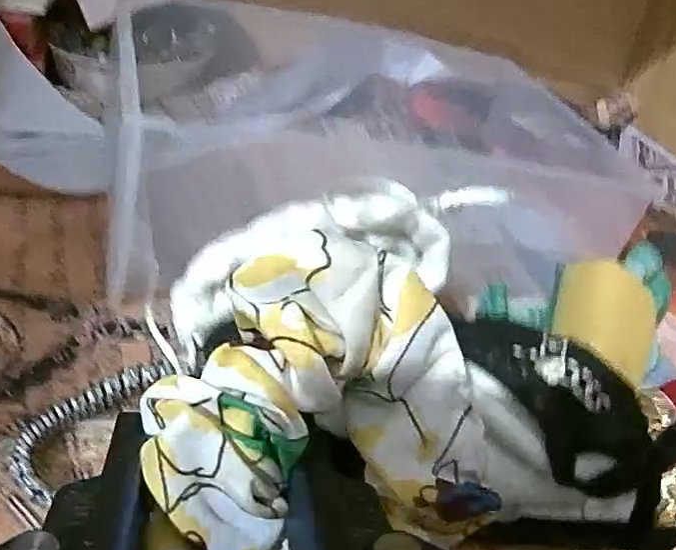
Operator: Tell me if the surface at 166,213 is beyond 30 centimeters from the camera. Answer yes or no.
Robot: no
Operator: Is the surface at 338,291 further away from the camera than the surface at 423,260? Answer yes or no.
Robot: no
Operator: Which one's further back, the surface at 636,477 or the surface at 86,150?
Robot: the surface at 86,150
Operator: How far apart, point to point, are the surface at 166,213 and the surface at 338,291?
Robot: 10.4 centimeters
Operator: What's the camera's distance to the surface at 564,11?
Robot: 49.5 centimeters
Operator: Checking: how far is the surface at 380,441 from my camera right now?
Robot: 12.8 centimeters
